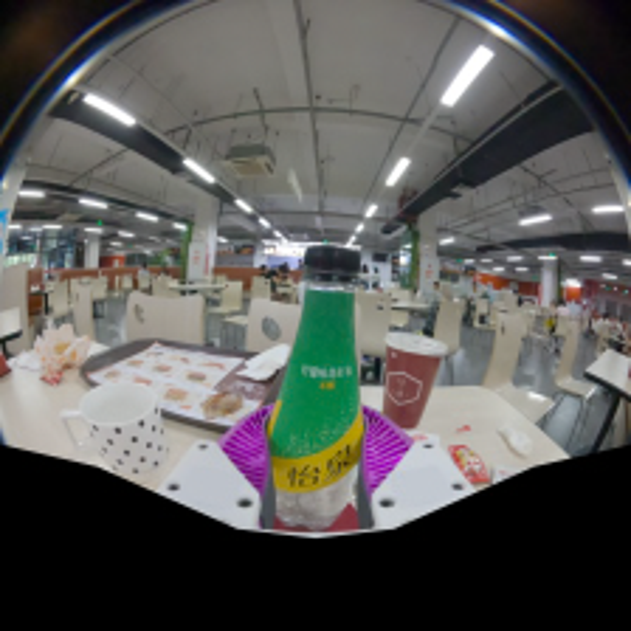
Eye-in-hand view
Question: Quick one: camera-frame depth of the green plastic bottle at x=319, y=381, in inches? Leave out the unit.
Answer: 3.9

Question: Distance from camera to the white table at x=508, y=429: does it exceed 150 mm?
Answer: yes

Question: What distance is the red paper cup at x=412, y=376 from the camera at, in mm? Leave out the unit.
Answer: 299

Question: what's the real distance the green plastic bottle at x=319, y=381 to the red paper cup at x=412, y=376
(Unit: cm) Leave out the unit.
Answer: 24.2

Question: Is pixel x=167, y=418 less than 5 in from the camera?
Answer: no

